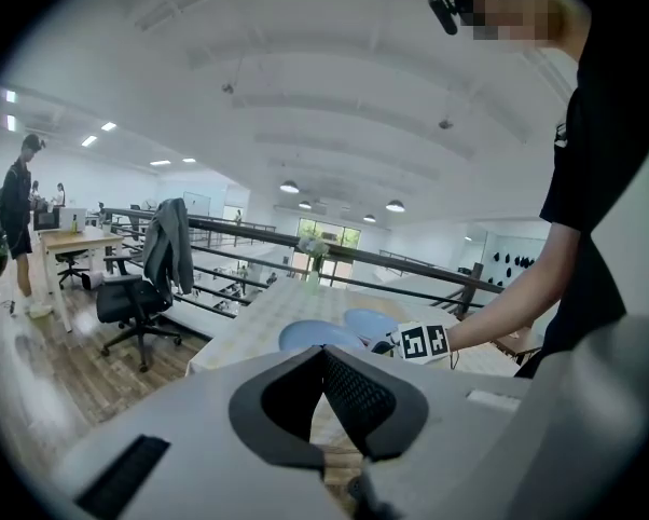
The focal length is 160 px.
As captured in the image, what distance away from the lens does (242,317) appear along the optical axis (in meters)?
0.499

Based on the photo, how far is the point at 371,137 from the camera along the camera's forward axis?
115.38 inches

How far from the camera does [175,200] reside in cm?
82.9

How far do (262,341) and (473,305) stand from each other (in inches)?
71.04

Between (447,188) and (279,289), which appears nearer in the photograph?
(279,289)

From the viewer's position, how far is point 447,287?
234.6 cm

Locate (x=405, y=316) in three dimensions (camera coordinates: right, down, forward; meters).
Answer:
(0.437, 0.303, 0.800)

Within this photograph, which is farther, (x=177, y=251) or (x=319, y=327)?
(x=177, y=251)

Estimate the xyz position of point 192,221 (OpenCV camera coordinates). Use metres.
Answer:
(-1.060, -0.313, 1.090)

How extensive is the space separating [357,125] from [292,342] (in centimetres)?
375.6

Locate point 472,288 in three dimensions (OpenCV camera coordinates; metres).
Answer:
(1.369, 0.259, 1.199)

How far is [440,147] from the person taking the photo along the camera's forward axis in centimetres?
255.3

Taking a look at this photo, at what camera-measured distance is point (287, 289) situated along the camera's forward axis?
0.845m

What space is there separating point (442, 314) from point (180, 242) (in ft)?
5.987

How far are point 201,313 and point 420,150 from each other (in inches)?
182.50

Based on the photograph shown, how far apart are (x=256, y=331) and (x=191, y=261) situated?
38.39 inches

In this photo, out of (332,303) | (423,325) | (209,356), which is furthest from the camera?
(332,303)

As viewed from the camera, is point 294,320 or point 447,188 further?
point 447,188

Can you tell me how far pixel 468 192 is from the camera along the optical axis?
111.22 inches

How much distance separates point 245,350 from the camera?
0.362 m

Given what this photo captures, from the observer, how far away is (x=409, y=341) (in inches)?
10.24

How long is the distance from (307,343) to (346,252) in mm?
749

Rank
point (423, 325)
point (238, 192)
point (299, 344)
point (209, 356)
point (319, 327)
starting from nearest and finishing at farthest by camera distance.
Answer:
point (423, 325) < point (209, 356) < point (299, 344) < point (319, 327) < point (238, 192)
